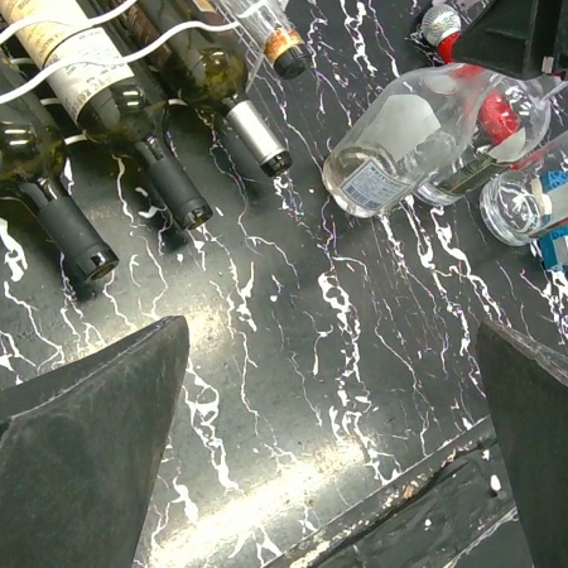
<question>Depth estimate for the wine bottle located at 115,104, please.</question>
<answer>It's 38 cm away.</answer>
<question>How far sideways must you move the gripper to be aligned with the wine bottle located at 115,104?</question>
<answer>That's 17 cm left.</answer>
